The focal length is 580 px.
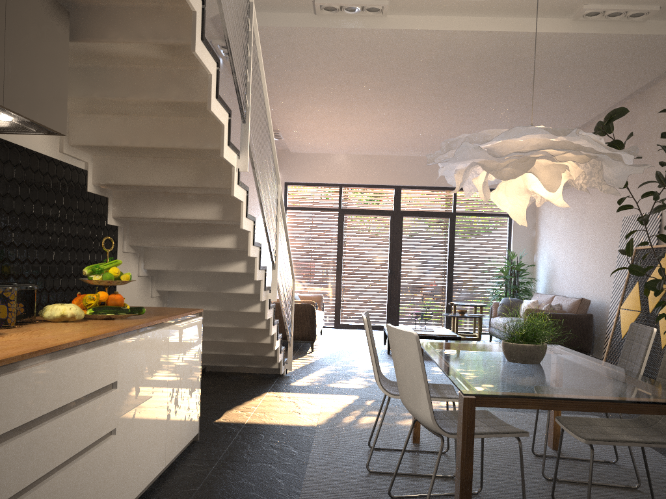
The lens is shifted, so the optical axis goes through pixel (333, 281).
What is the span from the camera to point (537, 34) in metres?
5.30

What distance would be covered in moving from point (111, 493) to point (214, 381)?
3398 millimetres

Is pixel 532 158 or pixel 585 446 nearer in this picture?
pixel 532 158

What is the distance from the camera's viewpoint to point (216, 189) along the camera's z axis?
348cm

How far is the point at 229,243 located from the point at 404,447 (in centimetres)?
189

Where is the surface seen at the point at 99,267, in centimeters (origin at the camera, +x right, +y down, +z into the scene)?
(-119, -7, 293)

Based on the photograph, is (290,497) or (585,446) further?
(585,446)

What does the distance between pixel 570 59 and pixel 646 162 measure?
2.01 m

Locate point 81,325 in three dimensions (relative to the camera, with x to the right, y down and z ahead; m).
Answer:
(-1.14, 0.20, 2.61)

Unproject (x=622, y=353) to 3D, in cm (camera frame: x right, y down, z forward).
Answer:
(182, 45, 362)

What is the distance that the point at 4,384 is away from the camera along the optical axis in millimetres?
1672

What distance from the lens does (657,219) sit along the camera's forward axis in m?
6.72

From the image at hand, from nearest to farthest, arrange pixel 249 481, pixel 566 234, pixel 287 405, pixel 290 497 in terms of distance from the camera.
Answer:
pixel 290 497, pixel 249 481, pixel 287 405, pixel 566 234

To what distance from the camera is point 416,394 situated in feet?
8.68

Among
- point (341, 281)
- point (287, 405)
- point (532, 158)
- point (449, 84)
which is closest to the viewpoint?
point (532, 158)

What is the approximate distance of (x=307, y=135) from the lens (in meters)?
9.66

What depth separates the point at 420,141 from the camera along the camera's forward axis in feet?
32.1

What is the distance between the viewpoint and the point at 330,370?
6.73 m

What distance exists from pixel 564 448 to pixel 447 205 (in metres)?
8.06

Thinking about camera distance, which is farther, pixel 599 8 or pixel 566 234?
pixel 566 234

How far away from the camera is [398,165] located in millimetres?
11395

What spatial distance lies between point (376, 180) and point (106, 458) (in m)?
9.59

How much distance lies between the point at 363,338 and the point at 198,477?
703 cm
